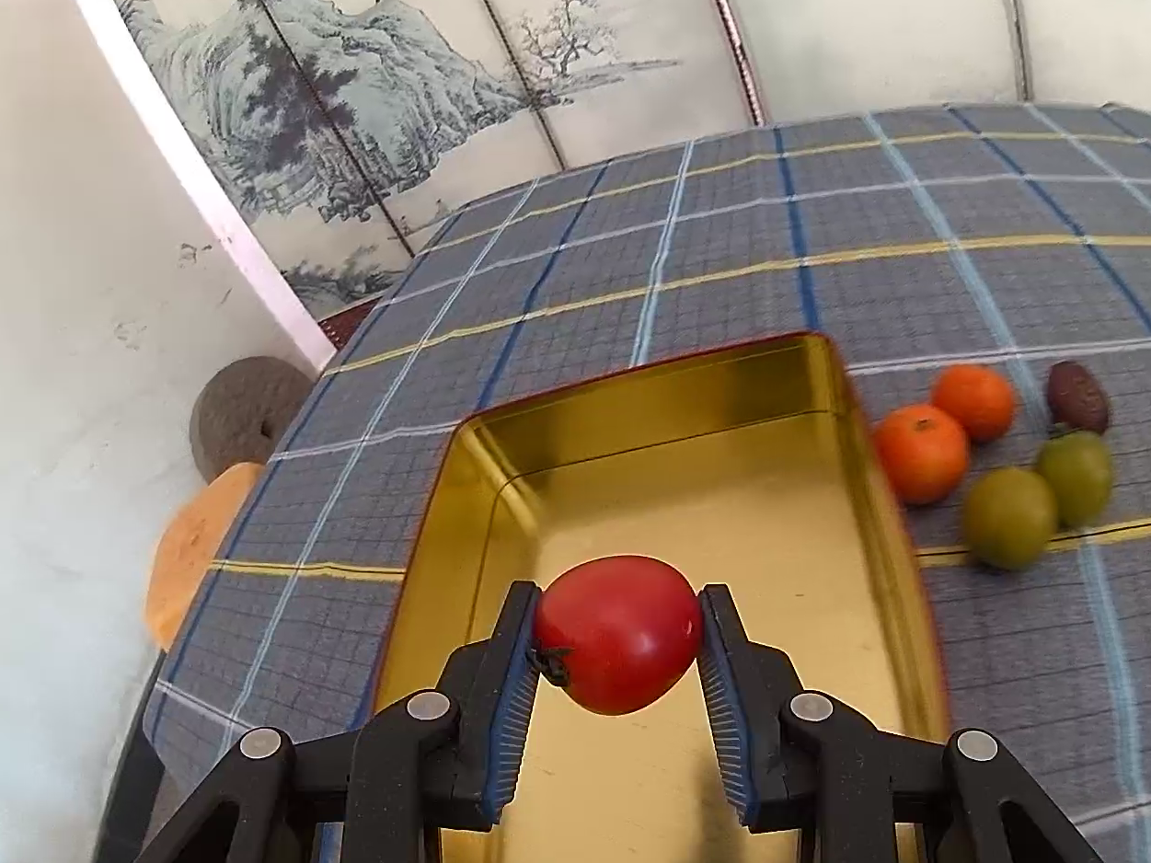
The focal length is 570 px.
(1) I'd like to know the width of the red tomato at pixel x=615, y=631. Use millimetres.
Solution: 30mm
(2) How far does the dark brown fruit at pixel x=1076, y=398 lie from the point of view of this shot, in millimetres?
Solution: 176mm
